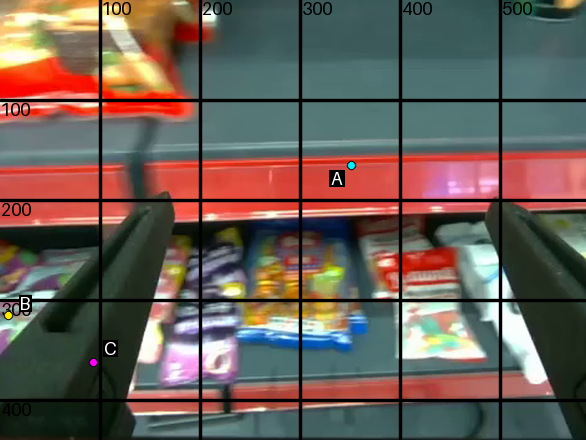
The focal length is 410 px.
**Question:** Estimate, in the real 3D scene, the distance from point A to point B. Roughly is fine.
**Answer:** About 0.57 meters

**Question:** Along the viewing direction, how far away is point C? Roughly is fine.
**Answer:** About 0.08 meters

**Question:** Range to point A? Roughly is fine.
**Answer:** About 0.24 meters

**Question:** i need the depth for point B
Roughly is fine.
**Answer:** About 0.57 meters

